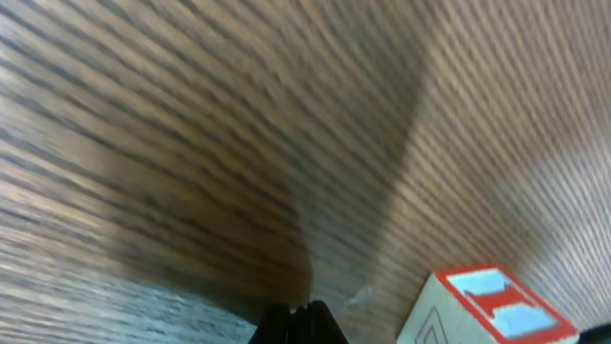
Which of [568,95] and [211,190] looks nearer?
[211,190]

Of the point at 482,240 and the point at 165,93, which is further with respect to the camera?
the point at 482,240

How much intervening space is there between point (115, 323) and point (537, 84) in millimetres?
108

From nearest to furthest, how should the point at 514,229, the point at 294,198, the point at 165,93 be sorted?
the point at 165,93 < the point at 294,198 < the point at 514,229

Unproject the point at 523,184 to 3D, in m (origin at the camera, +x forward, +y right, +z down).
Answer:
(0.114, 0.063, 0.004)

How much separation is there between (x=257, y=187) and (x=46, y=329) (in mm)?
48

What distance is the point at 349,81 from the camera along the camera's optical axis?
0.240 feet

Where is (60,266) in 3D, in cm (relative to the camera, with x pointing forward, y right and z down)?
(6.7, -4.3, 1.6)

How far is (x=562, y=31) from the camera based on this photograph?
8.9 centimetres

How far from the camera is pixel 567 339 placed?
0.100 m

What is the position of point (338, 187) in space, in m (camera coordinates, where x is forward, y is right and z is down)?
(0.085, 0.007, 0.003)

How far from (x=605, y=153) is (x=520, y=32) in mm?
67

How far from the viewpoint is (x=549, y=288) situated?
0.525 feet

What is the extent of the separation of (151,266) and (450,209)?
75 millimetres

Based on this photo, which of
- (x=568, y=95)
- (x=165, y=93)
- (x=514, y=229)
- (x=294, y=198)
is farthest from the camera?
(x=514, y=229)

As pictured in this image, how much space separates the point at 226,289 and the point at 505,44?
80 millimetres

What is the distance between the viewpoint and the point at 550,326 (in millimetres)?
102

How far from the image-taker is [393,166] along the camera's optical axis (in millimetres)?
89

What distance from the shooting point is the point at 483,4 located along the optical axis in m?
0.077

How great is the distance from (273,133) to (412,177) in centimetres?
3.8

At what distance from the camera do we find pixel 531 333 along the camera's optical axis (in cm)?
9.8

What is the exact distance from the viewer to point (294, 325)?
0.083 meters

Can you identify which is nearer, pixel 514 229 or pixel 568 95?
pixel 568 95
